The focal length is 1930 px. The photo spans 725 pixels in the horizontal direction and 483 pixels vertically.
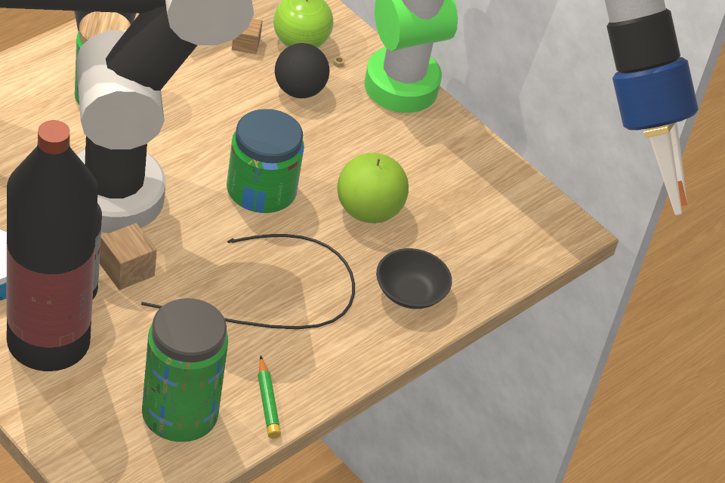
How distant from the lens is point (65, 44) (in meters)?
2.356

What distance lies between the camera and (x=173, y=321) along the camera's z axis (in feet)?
6.223

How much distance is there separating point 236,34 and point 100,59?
0.543 ft

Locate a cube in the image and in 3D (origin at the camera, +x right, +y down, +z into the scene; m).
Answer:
[128,256], at (-0.253, 0.016, 2.080)

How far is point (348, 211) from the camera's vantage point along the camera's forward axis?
2198 millimetres

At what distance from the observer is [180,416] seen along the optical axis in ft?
6.364

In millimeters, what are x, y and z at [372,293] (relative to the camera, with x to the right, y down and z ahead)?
(11, 58, 2152)

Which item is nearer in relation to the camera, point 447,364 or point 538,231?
point 538,231

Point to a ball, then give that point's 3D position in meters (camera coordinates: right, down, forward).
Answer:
(302, 70), at (-0.072, -0.204, 2.299)

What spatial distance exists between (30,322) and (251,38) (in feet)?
1.850

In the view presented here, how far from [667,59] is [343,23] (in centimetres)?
74.6

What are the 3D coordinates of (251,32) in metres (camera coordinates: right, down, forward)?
(-0.136, -0.258, 2.370)

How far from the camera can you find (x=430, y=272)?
216.9 centimetres

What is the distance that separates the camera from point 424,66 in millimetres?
2332

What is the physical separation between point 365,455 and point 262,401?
1.027 m

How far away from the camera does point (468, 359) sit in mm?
2684

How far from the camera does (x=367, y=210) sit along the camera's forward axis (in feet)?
7.146

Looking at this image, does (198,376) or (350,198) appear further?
(350,198)

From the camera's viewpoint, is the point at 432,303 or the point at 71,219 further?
the point at 432,303
